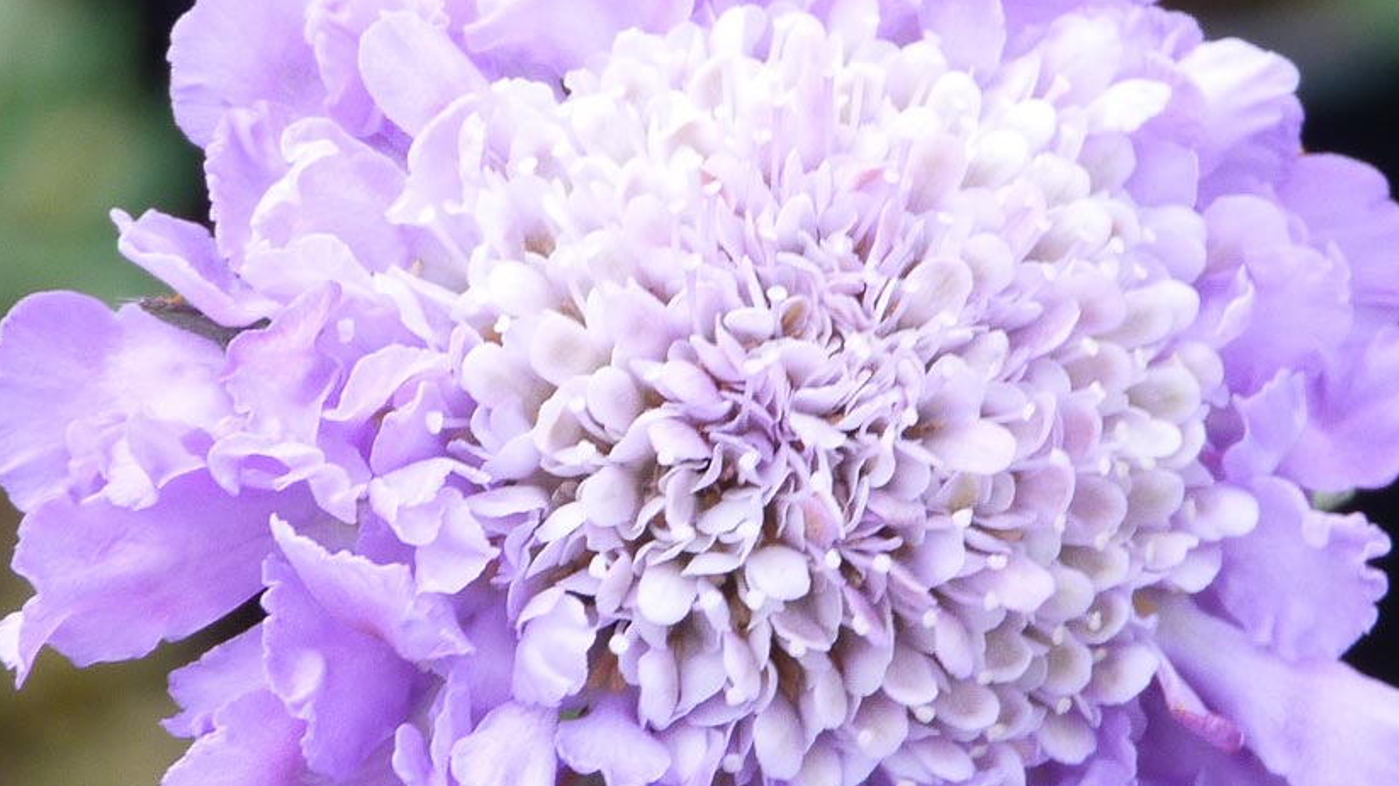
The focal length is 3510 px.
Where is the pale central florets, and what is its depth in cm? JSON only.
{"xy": [837, 393], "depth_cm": 12.6}
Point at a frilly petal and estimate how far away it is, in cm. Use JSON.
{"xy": [1314, 720], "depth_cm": 12.9}
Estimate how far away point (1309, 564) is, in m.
0.129
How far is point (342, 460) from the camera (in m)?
0.122
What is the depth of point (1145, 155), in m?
0.132
